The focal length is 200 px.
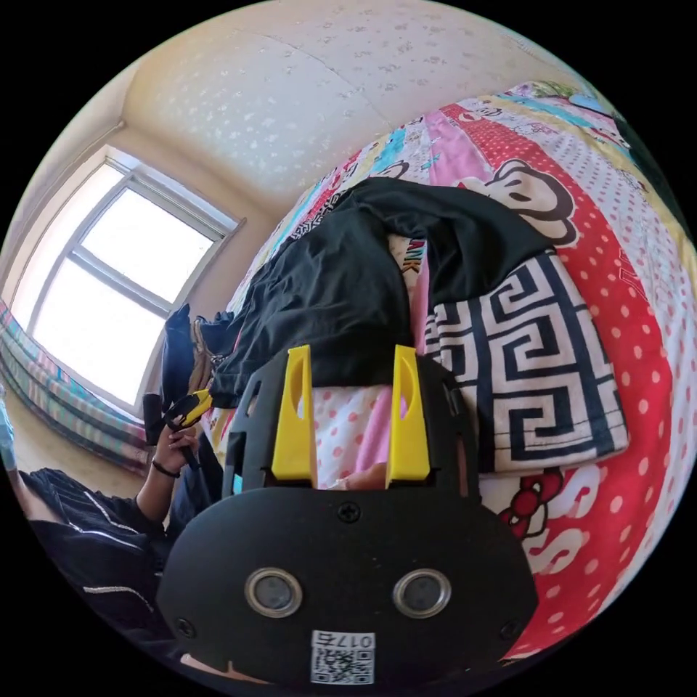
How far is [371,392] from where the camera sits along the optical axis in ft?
0.553

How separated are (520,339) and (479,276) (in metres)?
0.062

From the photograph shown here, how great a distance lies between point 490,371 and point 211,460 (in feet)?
2.134

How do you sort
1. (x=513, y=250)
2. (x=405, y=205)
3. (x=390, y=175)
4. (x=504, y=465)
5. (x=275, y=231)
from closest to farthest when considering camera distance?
(x=504, y=465) < (x=513, y=250) < (x=405, y=205) < (x=390, y=175) < (x=275, y=231)

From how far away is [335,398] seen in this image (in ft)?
0.610

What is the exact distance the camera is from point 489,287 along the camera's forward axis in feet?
0.399

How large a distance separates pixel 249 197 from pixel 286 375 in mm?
2056

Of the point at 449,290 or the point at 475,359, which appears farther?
the point at 449,290

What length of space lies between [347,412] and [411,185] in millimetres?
332

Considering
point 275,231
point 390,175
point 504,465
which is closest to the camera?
point 504,465

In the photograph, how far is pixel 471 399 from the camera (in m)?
0.102

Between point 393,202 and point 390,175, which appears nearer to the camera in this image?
point 393,202

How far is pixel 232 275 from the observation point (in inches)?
53.41

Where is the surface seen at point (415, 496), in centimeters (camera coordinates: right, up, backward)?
(1.9, -3.9, -4.7)

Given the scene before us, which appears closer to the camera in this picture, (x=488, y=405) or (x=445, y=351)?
(x=488, y=405)

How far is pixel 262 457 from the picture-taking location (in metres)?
0.062

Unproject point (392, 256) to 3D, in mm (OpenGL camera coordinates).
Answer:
(53, 117, -223)

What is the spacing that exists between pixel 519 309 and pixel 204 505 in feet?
2.235

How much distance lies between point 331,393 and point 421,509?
0.497 feet

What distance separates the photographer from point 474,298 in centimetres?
13.0

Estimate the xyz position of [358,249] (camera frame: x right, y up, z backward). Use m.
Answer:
(0.015, 0.150, -0.267)

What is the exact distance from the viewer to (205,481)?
40.2 cm

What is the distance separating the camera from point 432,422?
73mm
